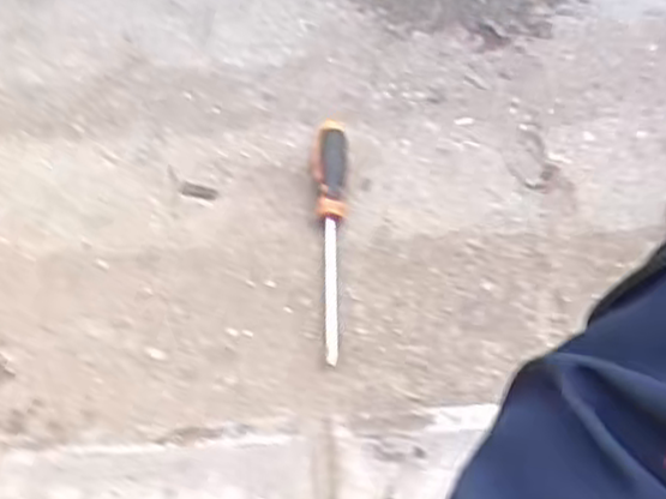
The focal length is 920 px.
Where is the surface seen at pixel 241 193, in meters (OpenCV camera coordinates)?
(-0.091, -0.056, 0.920)

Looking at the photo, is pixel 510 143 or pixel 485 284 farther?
pixel 510 143

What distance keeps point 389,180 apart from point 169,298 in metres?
0.25

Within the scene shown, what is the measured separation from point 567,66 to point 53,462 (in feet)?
2.25

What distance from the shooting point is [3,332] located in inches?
33.07

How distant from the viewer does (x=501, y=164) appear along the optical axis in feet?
3.06

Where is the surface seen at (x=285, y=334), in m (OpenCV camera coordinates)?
(-0.044, 0.077, 0.834)

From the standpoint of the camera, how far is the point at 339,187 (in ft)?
2.94

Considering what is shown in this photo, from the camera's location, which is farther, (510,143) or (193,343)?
(510,143)

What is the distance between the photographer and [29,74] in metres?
1.01

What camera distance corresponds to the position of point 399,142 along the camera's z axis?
95.1 centimetres

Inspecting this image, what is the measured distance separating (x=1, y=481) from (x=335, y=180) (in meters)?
0.44

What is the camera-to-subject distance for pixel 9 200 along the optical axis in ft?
3.00

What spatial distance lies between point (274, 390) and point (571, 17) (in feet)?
1.82

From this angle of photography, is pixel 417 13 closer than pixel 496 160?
No

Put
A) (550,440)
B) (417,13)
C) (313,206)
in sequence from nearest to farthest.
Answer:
(550,440), (313,206), (417,13)

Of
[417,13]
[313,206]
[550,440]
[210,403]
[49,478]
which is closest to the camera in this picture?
[550,440]

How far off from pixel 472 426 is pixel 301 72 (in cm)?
51.6

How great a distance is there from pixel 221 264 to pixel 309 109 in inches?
8.07

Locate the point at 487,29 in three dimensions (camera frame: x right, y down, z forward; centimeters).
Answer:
(17.4, -24.7, 103.2)

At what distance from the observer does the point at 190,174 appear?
3.051 ft

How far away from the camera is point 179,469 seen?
587 millimetres

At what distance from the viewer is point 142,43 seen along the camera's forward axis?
1.04m
